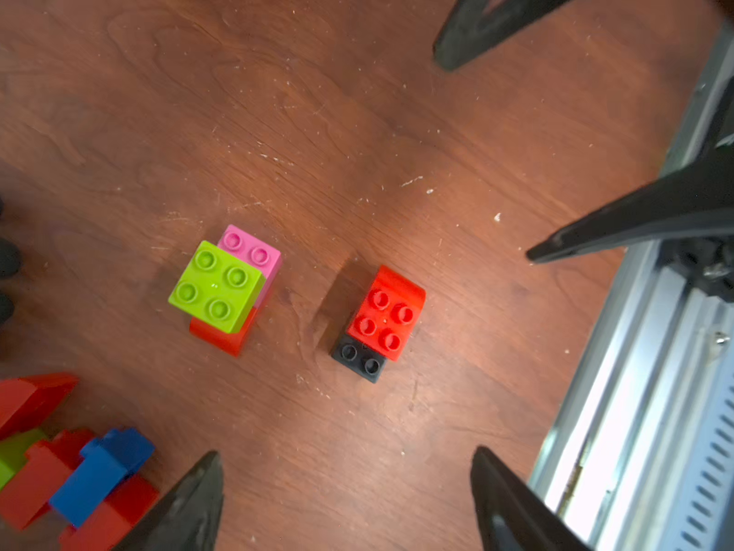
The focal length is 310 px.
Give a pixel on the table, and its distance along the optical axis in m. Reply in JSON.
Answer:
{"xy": [393, 143], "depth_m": 0.237}

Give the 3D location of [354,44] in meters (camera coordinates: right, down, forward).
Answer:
(-0.010, -0.167, 0.243)

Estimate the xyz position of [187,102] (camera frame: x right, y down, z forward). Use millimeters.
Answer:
(-127, -114, 212)

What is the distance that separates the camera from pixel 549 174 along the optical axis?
26.2 centimetres

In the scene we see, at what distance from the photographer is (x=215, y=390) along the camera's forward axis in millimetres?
188

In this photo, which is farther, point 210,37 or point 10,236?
point 210,37

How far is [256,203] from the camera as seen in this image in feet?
0.691

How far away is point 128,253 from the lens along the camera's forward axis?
190 mm

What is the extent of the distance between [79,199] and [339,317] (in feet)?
0.598

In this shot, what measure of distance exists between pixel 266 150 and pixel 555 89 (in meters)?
0.249

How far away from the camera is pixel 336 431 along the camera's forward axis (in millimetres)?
200

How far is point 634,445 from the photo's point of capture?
0.768ft

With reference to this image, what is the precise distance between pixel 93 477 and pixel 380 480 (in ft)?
0.519

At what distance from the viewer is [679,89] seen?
0.994 ft

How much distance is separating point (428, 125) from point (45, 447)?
0.297 m

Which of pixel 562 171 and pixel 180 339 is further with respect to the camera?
pixel 562 171

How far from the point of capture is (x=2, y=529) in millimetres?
156
